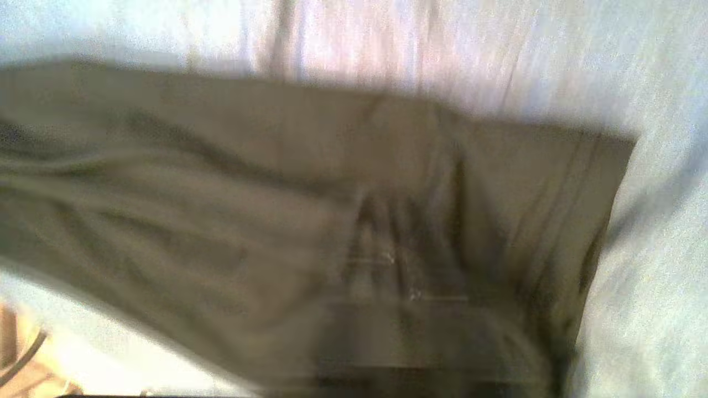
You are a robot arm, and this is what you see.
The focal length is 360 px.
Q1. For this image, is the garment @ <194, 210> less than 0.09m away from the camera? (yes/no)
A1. no

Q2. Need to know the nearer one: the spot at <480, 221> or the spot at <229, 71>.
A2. the spot at <480, 221>

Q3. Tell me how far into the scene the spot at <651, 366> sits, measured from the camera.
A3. 0.174m

